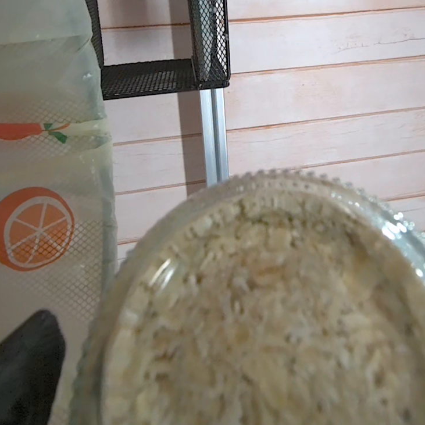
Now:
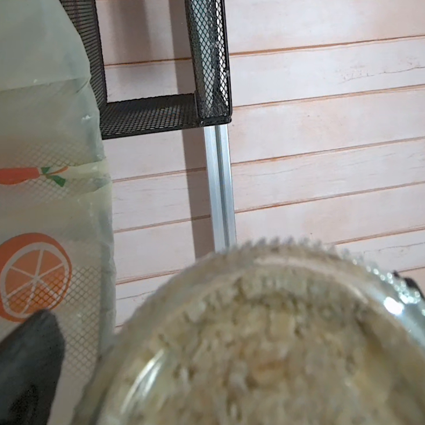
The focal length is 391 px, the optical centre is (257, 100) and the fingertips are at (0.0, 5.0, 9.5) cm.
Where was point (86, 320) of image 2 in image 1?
[90, 270]
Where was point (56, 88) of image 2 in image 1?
[58, 44]
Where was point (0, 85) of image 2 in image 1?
[2, 39]
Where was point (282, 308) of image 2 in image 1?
[279, 225]
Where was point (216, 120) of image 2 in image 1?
[214, 84]
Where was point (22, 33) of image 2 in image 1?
out of view
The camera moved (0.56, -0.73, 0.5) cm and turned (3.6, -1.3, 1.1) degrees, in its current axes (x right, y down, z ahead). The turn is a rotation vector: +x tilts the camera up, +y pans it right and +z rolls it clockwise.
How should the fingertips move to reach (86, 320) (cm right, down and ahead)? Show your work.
Match in image 1: (90, 270)
Lens distortion: small, but non-square pixels can throw off triangulation
Depth ≈ 23.8 cm
Right of the camera ≈ -10.4 cm
Down from the camera ≈ 12.5 cm
Offset = (right, down, depth) − fingertips = (-10.4, 12.5, 23.8) − (0.0, 5.0, 9.5) = (-10.4, 7.5, 14.3) cm
Between the fingers? no
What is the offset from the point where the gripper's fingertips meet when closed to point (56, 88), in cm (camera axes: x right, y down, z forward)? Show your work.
Match in image 1: (58, 44)
Lens distortion: small, but non-square pixels can throw off triangulation
Depth ≈ 22.3 cm
Right of the camera = (x − centre x) × depth ÷ focal length = (56 − 257) × 22.3 ÷ 391 = -11.5 cm
Down from the camera = (y − centre y) × depth ÷ focal length = (88 − 100) × 22.3 ÷ 391 = -0.7 cm
Offset = (right, down, depth) − fingertips = (-11.5, -0.7, 22.3) − (0.0, 5.0, 9.5) = (-11.5, -5.7, 12.8) cm
Between the fingers? no
